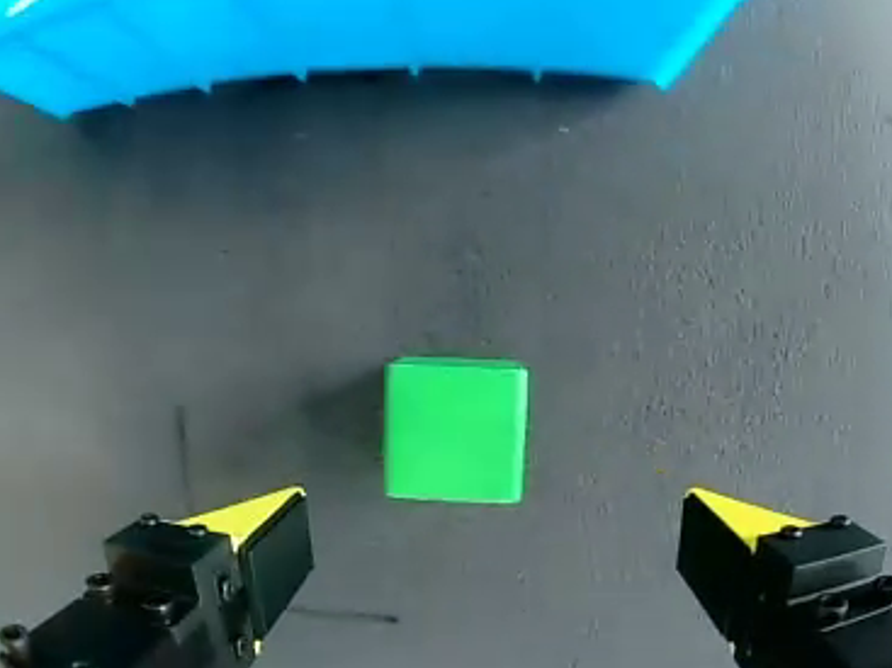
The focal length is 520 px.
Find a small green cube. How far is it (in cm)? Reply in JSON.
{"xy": [455, 428], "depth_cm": 10.6}
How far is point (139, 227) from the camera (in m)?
0.132
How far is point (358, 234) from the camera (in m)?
0.135
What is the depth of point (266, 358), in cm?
13.3
